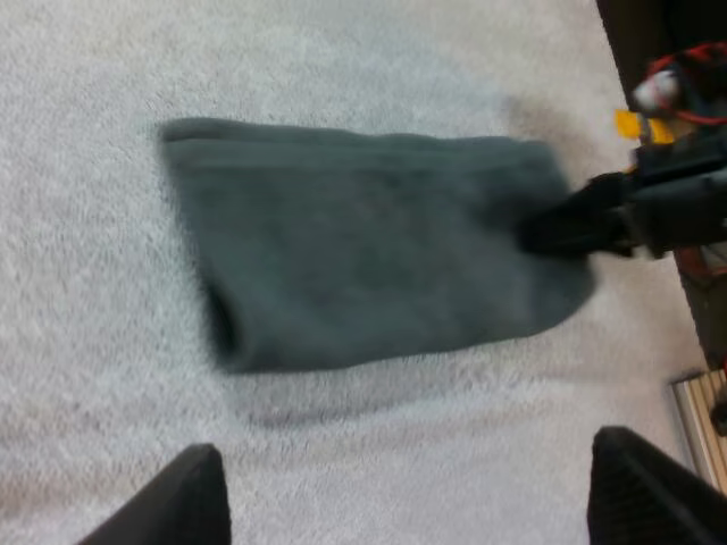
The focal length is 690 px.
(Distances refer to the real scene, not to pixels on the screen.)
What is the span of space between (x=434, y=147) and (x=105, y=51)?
8.38 inches

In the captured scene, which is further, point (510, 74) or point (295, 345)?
point (510, 74)

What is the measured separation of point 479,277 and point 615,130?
0.278m

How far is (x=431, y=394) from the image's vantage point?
15.64 inches

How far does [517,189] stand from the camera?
496mm

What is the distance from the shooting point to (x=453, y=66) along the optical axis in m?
0.499

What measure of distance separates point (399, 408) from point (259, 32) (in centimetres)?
22.5

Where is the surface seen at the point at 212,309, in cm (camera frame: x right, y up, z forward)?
(-7.8, -1.2, 32.5)

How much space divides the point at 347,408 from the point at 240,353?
6.6cm

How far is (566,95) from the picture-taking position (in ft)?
1.944

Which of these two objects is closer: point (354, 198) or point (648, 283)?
point (354, 198)

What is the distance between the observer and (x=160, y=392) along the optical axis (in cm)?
29.8

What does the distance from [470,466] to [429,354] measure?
6.8cm

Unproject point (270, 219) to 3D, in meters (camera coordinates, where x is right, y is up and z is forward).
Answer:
(-0.056, 0.034, 0.359)

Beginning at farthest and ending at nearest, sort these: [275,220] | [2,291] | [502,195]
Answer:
[502,195] > [275,220] > [2,291]

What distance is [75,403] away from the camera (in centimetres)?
27.5

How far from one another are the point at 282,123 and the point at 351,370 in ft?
0.466

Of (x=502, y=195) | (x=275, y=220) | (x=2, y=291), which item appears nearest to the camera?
(x=2, y=291)

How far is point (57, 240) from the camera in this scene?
289mm

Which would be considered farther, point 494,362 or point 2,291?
point 494,362

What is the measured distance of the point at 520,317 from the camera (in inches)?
18.22

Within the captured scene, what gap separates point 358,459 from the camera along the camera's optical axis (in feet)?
1.158

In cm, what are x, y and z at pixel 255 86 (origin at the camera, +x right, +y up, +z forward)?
(-6.7, 10.8, 37.9)
